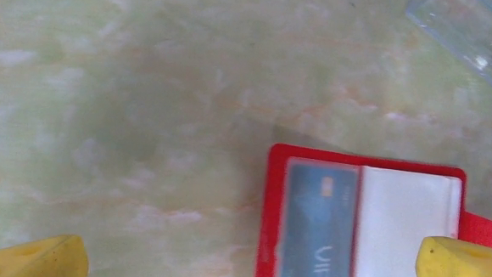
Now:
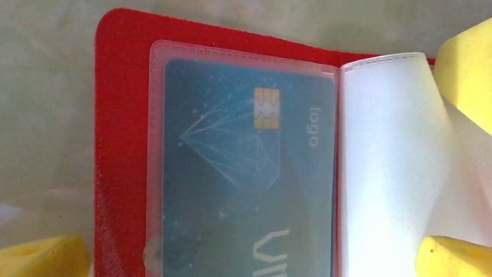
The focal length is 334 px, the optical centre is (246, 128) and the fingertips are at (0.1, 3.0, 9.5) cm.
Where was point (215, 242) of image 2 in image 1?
[302, 247]
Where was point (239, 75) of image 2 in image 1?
[318, 170]
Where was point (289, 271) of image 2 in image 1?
[330, 268]
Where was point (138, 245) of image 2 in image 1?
[274, 244]
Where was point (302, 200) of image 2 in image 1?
[336, 231]
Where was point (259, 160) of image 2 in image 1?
[322, 211]
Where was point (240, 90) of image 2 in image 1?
[318, 178]
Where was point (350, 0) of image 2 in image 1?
[368, 127]
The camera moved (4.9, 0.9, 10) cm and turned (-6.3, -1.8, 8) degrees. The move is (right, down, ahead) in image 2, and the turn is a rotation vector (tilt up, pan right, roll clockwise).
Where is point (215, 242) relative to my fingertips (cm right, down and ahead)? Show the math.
In image 1: (302, 247)
Lens distortion: small
Corrected for the turn = (302, 247) rotated by (6.3, 1.8, -8) degrees = (324, 198)
Disparity in x = 324 - 215 = 109 px
Pixels from centre = 324 - 246 = 78 px
Depth = (focal length * move right - pixels from centre * move ahead) / disparity = (334 * 4.9 - 78 * 10) / 109 = (1636.6 - 780) / 109 = 856.6 / 109 = 7.9 cm
Right of the camera = (x - centre x) * depth / focal length = (215 - 246) * 7.9 / 334 = -0.7 cm
Down from the camera = (y - centre y) * depth / focal length = (242 - 128) * 7.9 / 334 = 2.7 cm
From the fingertips = (right, down, depth) - fingertips = (-0.7, 2.7, 7.9) - (0.1, 3.0, 9.5) = (-0.8, -0.3, -1.6) cm
If I closed now, would that point be between the fingertips? maybe
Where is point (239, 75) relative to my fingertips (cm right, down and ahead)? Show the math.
In image 1: (318, 170)
Lens distortion: small
Corrected for the turn = (318, 170) rotated by (6.3, 1.8, -8) degrees = (331, 122)
Disparity in x = 331 - 239 = 92 px
Pixels from centre = 331 - 246 = 85 px
Depth = (focal length * move right - pixels from centre * move ahead) / disparity = (334 * 4.9 - 85 * 10) / 92 = (1636.6 - 850) / 92 = 786.6 / 92 = 8.6 cm
Right of the camera = (x - centre x) * depth / focal length = (239 - 246) * 8.6 / 334 = -0.2 cm
Down from the camera = (y - centre y) * depth / focal length = (75 - 128) * 8.6 / 334 = -1.4 cm
From the fingertips = (right, down, depth) - fingertips = (-0.2, -1.4, 8.6) - (0.1, 3.0, 9.5) = (-0.3, -4.4, -0.9) cm
If I closed now, would that point be between the fingertips? no
